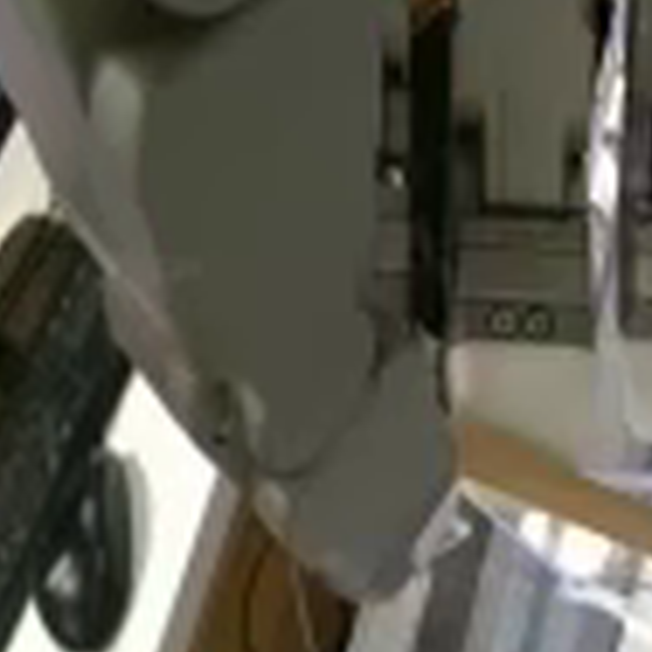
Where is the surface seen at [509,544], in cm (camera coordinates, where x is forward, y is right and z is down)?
(30.4, 5.9, 5.2)

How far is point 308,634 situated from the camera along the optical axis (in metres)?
1.605

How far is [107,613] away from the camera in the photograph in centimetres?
59.3

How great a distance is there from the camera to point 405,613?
0.263 meters

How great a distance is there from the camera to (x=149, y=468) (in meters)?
0.643

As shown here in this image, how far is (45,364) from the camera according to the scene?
797 millimetres

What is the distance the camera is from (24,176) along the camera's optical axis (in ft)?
3.474

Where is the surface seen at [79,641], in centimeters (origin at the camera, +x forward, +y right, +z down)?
(59.5, -13.8, 13.5)

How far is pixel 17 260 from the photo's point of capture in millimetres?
945

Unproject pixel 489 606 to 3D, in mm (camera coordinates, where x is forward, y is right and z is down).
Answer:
(299, 51, 66)

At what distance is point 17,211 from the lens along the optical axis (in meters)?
1.035

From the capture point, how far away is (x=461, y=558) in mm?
282
